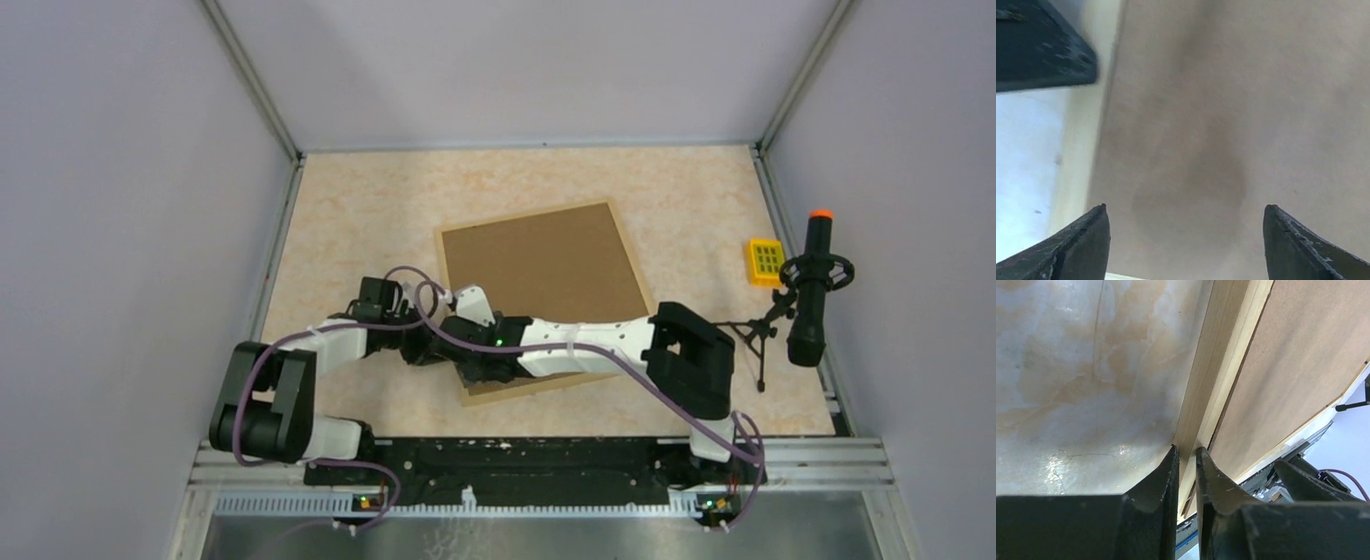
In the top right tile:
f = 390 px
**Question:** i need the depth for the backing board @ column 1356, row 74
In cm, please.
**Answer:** I'd say 17.0 centimetres.

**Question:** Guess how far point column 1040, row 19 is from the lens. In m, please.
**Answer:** It's about 0.137 metres away.

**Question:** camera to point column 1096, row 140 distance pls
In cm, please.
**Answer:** I'd say 18.0 centimetres.

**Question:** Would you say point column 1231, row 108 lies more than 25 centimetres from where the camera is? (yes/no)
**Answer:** No

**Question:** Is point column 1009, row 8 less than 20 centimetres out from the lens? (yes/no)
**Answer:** Yes

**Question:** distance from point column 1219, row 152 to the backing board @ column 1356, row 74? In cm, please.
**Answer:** Roughly 6.9 centimetres in a straight line.

